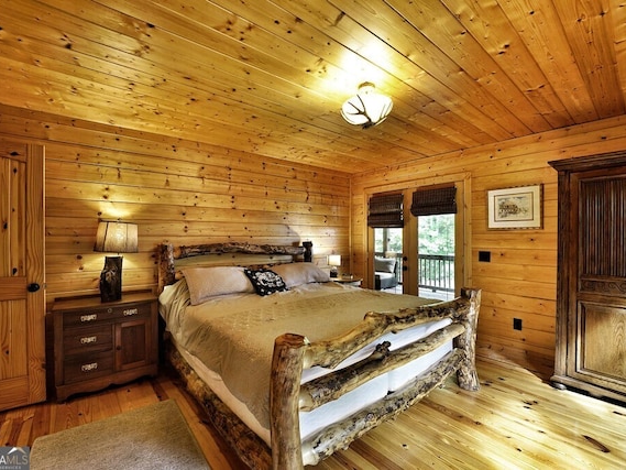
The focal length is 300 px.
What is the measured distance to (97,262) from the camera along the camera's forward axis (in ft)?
9.67

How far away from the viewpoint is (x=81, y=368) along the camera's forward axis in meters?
2.50

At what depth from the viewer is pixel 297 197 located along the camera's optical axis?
442 centimetres

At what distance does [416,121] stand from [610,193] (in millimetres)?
1639

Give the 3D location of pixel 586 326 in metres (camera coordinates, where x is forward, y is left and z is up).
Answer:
(2.57, -2.31, -0.77)

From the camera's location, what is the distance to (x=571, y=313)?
264 centimetres

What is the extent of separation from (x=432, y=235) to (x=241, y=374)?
10.6 feet

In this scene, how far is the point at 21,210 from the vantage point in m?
2.43

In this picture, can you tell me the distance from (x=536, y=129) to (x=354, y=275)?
3.01m

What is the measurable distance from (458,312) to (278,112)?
2.27 meters

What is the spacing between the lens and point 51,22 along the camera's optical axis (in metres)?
1.55

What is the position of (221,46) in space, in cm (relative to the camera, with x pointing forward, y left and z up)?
(173, 52, 107)

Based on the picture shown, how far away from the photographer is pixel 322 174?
15.5ft

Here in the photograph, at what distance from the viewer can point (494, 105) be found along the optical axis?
252 cm

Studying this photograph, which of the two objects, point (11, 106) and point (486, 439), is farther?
point (11, 106)

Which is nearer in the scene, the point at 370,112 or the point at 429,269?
the point at 370,112

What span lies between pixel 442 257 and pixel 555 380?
1.69m

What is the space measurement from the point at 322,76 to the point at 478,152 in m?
2.44

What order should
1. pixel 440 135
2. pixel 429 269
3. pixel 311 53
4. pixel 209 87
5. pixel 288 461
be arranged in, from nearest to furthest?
pixel 288 461 < pixel 311 53 < pixel 209 87 < pixel 440 135 < pixel 429 269

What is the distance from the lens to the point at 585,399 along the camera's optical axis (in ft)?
8.32

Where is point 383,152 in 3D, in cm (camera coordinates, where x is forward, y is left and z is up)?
(386, -89, 105)

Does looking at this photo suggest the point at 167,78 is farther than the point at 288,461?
Yes

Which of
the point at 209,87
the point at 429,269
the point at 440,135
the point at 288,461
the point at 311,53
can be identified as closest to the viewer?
the point at 288,461
